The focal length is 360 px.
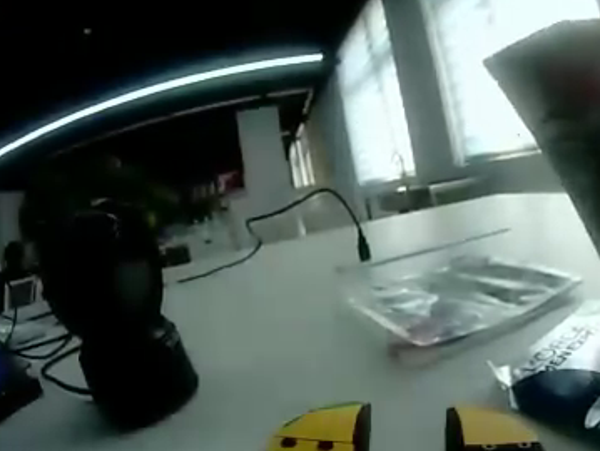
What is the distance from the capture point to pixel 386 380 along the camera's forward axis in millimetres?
200

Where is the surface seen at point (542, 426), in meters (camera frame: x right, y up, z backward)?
(0.097, -0.086, -0.105)

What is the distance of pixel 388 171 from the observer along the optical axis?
334.6cm

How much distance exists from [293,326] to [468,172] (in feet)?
6.828

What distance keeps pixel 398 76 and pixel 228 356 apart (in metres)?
2.901

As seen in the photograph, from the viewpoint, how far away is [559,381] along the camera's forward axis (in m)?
0.122

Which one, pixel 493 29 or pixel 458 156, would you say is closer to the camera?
pixel 493 29

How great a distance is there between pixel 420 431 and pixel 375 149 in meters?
3.599

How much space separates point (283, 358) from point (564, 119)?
28.1 centimetres

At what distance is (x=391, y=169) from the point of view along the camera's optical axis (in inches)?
128.85

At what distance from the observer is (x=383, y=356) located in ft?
0.772

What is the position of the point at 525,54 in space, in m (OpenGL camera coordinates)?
(0.134, 0.115, -0.172)

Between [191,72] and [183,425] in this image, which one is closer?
[183,425]

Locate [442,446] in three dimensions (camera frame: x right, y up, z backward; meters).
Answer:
(0.056, -0.096, -0.122)

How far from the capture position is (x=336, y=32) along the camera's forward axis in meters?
3.748

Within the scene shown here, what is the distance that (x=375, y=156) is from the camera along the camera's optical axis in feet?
11.803

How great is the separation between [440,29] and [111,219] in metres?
2.467

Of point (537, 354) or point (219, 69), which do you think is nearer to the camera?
point (537, 354)

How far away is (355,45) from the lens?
3.518 meters

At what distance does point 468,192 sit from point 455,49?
38.17 inches

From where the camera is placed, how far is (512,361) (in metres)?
0.164

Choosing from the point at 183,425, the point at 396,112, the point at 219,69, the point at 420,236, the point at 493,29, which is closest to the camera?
the point at 183,425

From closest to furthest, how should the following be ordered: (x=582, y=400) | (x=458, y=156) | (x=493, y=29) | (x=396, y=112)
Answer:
(x=582, y=400)
(x=493, y=29)
(x=458, y=156)
(x=396, y=112)
